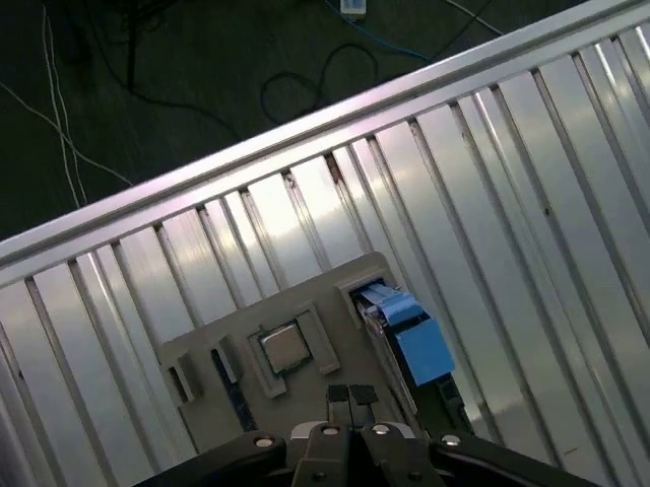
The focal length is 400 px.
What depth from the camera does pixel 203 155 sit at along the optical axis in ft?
3.92

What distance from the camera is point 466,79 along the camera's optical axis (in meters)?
0.35

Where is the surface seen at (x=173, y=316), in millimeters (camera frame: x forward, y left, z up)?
(345, 128, -58)

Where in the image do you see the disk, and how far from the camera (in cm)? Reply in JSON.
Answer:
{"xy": [415, 340], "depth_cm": 18.8}

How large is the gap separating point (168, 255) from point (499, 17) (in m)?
1.32

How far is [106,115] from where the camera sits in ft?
3.91

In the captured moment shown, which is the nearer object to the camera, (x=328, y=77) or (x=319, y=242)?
(x=319, y=242)

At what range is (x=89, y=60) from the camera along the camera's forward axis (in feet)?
3.91

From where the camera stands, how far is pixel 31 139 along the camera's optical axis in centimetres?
119.2

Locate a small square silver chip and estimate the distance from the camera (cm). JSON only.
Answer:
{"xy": [285, 348], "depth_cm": 32.7}

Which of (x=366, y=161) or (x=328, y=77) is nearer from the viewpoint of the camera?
(x=366, y=161)

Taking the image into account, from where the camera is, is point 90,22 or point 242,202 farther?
point 90,22

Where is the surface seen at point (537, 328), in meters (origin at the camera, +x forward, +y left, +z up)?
(0.351, -0.189, -0.070)

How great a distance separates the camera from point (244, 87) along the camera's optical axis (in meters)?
1.20

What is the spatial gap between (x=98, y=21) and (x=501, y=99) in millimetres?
1295

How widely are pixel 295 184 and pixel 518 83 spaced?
0.717 feet

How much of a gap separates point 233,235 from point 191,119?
976 mm

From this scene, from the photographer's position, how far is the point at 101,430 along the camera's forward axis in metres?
0.34

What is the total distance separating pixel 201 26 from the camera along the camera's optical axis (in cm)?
119.4
